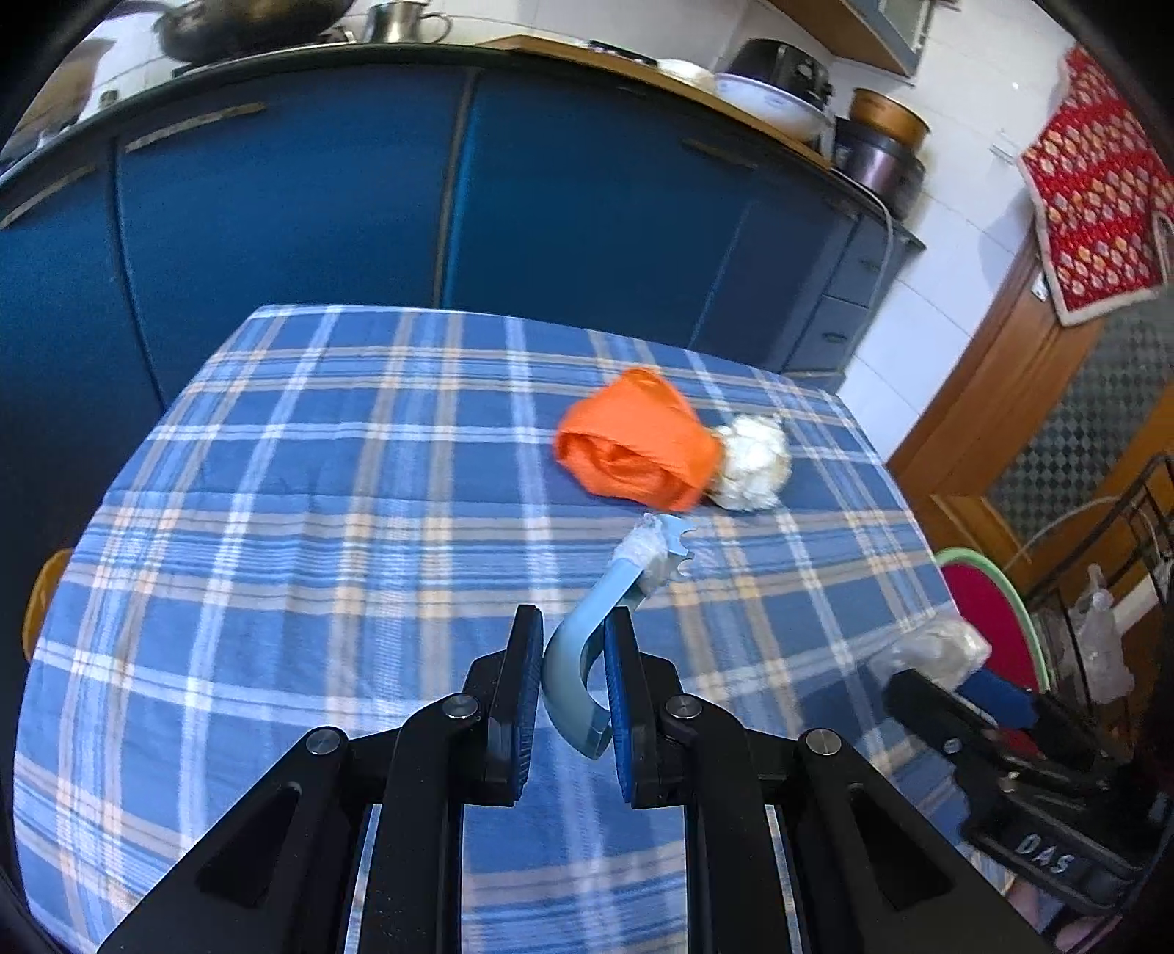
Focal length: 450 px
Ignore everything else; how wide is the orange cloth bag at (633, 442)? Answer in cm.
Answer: 7.5 cm.
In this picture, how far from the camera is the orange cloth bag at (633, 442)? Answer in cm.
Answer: 20.8 cm.
